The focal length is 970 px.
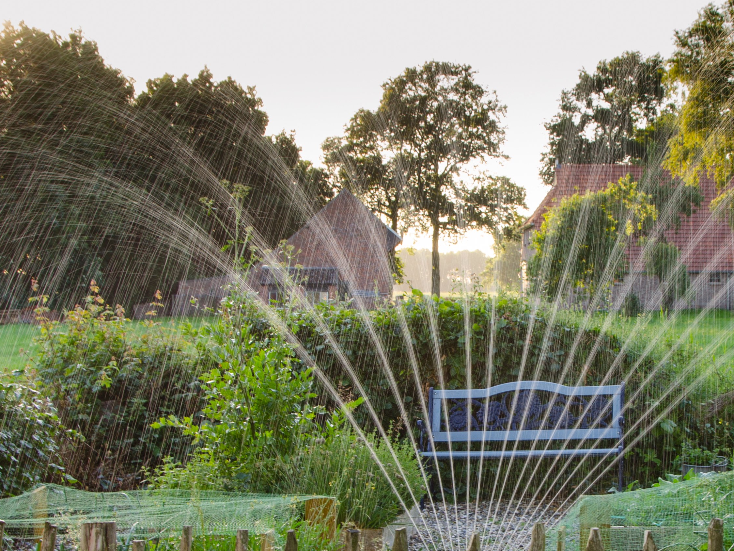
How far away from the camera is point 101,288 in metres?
31.2

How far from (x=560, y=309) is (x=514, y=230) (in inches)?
746

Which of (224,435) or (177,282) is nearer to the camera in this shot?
(224,435)

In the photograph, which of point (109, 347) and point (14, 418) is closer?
point (14, 418)

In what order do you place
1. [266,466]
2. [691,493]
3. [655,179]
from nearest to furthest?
[691,493] < [266,466] < [655,179]

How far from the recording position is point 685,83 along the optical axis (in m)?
21.3

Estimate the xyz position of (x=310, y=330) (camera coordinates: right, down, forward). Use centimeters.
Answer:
(-51, 51, 909)

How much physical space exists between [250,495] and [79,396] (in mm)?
4093

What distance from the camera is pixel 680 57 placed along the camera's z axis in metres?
21.2

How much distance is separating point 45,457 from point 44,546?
541 cm

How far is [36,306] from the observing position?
1285 cm

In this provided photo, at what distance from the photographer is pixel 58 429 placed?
7.96 meters

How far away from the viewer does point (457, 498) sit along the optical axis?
8.24 m

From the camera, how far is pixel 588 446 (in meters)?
8.26

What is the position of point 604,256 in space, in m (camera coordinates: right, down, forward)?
(5.60, -0.47, 22.53)

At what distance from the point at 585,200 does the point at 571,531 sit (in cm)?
1673

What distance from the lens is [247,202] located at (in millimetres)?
33286

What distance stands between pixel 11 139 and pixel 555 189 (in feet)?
59.0

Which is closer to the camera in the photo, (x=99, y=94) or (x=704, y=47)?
(x=704, y=47)

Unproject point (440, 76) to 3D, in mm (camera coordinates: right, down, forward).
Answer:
(1828, -4744, 23917)

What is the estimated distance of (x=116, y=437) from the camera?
9350 millimetres

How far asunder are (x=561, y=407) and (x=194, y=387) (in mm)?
3504

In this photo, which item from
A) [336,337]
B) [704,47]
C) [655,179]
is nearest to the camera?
[336,337]
